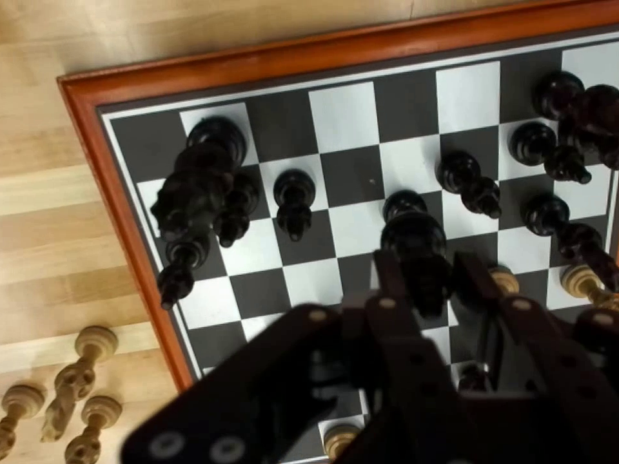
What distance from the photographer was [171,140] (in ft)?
0.981

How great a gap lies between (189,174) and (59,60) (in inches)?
5.71

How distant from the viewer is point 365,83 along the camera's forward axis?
0.285 metres

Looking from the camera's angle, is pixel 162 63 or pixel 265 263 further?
pixel 265 263

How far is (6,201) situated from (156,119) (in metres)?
0.128

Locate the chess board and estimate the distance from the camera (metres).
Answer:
(382, 43), 0.279 metres

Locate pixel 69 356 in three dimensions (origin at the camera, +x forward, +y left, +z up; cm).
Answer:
(39.2, 19.0, -10.0)

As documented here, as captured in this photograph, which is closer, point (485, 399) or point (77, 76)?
point (485, 399)

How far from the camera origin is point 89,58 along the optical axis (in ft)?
0.971

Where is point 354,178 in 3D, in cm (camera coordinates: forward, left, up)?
(31.2, -3.0, 3.6)

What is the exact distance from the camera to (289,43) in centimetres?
28.1

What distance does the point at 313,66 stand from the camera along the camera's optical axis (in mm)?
284

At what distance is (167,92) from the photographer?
29.0 centimetres

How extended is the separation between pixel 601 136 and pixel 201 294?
28.0 cm

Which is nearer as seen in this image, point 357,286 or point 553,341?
point 553,341

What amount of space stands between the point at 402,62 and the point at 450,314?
194 mm

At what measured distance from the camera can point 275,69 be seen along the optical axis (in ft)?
0.933

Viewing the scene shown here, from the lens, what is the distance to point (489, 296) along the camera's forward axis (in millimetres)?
132
